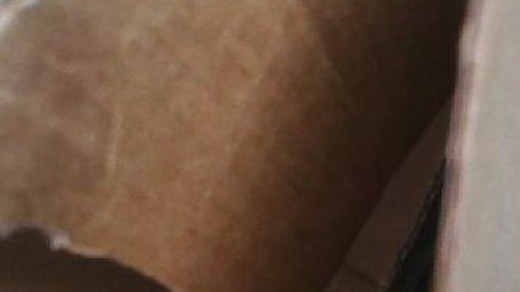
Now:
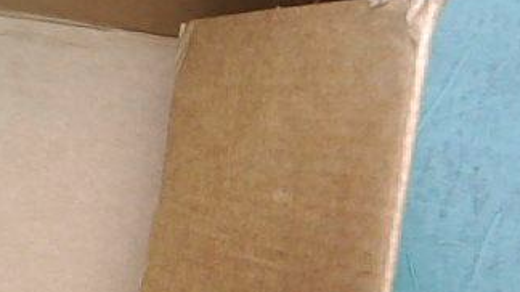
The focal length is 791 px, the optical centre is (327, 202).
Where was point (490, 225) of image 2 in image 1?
out of view
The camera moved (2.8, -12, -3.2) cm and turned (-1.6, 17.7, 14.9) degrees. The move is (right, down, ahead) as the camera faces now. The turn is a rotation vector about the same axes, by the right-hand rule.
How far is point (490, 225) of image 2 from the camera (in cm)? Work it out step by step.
Match in image 1: out of view, so can't triangulate
Depth by eye ≈ 28.3 cm
